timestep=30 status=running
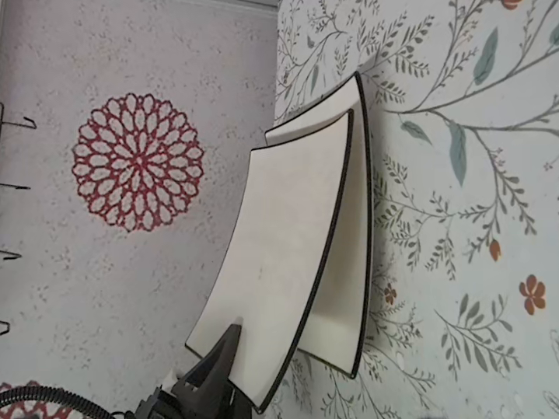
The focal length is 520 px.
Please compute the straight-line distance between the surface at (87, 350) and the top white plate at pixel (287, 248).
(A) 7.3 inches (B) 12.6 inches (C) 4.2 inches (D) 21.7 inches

(B)

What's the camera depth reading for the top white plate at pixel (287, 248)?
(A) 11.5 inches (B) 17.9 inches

(B)

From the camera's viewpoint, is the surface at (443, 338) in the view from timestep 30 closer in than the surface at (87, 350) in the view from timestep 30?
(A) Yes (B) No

(A)

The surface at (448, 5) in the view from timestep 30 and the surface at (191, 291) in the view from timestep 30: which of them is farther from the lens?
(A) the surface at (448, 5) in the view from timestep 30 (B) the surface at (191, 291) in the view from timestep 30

(B)

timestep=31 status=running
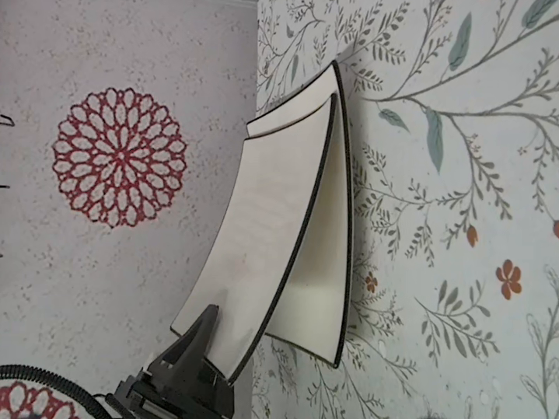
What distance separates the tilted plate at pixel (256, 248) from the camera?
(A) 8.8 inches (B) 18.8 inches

(B)

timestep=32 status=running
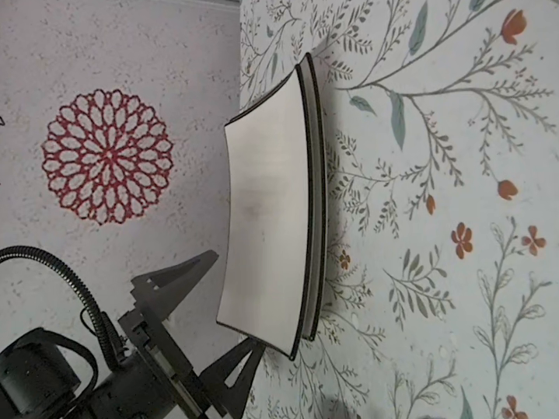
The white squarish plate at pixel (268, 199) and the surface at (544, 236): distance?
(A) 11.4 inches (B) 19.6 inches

(A)

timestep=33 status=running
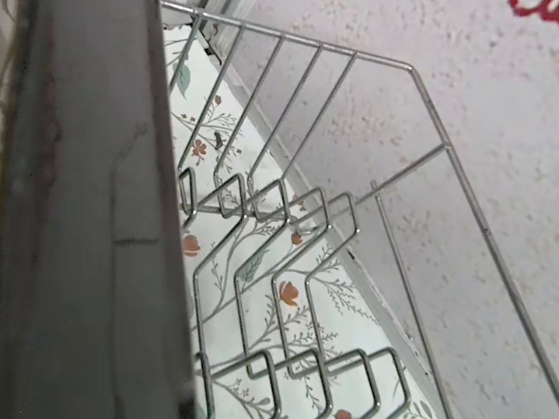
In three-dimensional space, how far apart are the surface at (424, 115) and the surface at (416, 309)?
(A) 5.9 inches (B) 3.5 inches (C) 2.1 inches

(A)

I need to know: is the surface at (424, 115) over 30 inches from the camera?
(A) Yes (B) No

(B)

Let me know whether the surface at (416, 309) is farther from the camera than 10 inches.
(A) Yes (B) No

(A)

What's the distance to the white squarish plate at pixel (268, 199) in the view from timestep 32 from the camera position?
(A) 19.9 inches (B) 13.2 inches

(A)

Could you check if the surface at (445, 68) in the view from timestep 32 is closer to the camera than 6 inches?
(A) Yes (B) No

(B)

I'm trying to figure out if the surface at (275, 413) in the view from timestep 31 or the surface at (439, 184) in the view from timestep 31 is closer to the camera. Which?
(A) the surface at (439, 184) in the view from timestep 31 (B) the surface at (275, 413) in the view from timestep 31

(A)

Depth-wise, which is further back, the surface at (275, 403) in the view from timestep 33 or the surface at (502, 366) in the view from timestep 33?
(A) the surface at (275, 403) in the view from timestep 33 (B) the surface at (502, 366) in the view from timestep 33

(B)

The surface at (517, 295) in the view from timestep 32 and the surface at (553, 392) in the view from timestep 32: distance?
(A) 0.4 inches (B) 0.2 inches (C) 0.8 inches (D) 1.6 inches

(D)

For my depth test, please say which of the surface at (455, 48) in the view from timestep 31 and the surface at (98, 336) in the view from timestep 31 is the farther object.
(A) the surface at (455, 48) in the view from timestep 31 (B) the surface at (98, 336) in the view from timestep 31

(B)

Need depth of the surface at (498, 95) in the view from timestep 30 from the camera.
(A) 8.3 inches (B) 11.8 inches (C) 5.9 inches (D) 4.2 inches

(B)

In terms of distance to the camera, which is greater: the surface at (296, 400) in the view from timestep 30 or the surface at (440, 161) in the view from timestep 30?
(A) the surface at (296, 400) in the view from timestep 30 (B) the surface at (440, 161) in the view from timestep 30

(A)

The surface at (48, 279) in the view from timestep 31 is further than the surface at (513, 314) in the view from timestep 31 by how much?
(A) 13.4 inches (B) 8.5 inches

(A)

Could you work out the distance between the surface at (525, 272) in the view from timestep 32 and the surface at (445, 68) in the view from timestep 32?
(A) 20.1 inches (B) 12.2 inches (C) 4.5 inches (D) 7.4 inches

(C)

